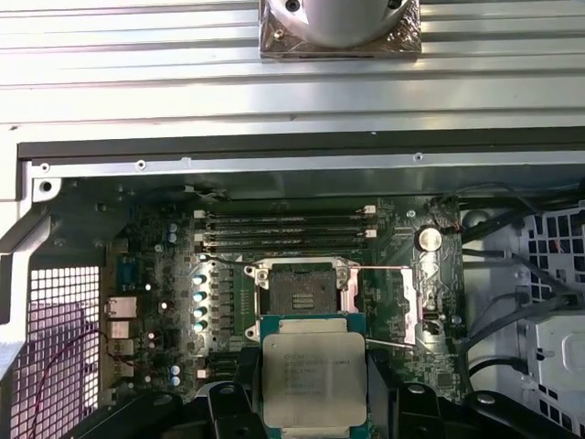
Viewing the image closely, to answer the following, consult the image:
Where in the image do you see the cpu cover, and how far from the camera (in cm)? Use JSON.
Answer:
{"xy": [410, 322], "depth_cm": 31.8}

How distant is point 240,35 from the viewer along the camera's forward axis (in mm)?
364

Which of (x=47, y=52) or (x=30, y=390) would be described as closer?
(x=30, y=390)

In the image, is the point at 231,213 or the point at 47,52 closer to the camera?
the point at 231,213

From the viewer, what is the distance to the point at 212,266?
1.066 ft

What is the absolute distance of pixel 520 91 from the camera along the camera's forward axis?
352 mm

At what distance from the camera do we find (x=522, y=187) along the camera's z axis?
30.7cm

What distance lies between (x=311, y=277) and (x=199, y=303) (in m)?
0.102

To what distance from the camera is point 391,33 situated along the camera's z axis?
1.140 feet

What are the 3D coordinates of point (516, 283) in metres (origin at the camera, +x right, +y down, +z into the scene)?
(0.209, 0.055, 0.331)

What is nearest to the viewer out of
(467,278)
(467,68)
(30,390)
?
(30,390)

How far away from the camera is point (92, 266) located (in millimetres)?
282

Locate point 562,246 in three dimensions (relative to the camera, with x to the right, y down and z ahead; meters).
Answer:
(0.216, 0.018, 0.284)

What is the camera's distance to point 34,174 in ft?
0.600

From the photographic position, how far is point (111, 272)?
1.008 ft

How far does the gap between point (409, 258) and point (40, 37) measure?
42.7 centimetres

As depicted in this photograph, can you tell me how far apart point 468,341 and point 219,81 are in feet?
1.074

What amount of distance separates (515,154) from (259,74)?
258mm
